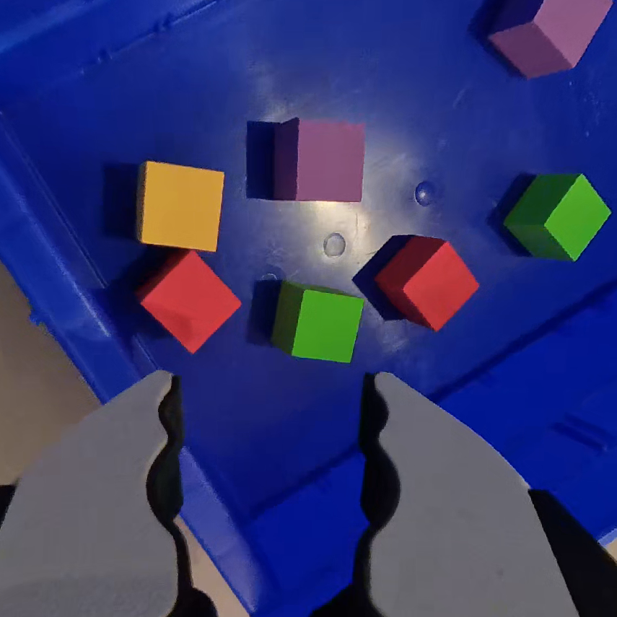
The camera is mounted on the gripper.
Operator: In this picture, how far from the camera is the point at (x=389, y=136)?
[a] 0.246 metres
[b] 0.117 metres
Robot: [a]
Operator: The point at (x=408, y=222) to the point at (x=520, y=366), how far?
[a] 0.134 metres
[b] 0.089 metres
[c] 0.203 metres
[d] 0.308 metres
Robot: [b]
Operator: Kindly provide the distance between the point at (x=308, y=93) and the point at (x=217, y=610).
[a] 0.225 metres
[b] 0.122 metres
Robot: [a]
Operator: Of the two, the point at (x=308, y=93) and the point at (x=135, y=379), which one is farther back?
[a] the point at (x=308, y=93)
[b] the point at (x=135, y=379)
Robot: [a]
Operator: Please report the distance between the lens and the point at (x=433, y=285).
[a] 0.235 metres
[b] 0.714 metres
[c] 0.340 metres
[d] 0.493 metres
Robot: [a]
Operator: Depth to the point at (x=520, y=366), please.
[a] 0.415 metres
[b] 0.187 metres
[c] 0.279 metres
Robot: [c]
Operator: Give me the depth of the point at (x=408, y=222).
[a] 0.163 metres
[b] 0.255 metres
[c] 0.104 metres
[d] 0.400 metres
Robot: [b]
